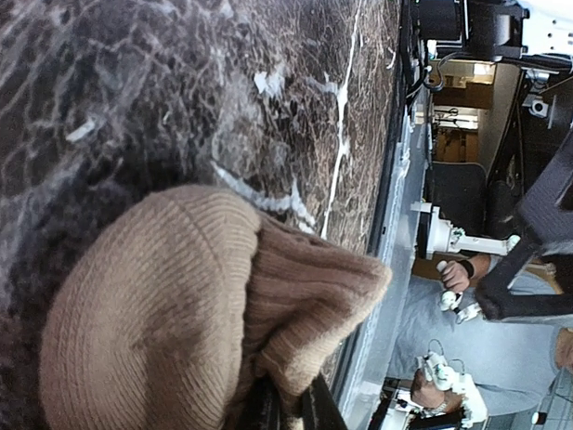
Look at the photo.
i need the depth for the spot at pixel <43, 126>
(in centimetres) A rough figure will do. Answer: About 4 centimetres
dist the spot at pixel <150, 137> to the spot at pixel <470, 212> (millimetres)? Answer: About 1640 millimetres
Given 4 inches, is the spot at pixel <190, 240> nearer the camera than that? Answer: Yes
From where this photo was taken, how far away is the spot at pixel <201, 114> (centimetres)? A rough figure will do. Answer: About 7 centimetres
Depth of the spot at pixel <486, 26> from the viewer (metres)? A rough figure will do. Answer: About 0.28 metres
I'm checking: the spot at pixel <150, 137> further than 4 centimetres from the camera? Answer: Yes
